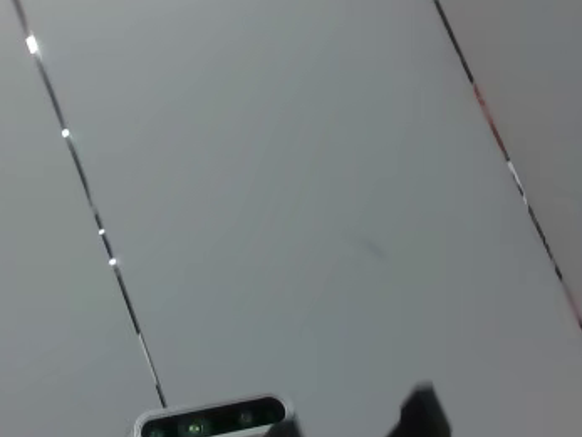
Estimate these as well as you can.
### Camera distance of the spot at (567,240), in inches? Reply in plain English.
The distance from the camera to the spot at (567,240) is 40.3 inches.

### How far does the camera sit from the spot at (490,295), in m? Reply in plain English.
The range from the camera to the spot at (490,295) is 1.013 metres.

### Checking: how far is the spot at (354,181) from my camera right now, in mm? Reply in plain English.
The distance from the camera to the spot at (354,181) is 1016 millimetres.

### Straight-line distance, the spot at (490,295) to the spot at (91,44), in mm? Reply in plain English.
Measured point to point, the spot at (490,295) and the spot at (91,44) are 467 millimetres apart.

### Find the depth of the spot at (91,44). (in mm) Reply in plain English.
Relative to the camera, the spot at (91,44) sits at a depth of 1000 millimetres.

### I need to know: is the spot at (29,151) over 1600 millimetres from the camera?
no

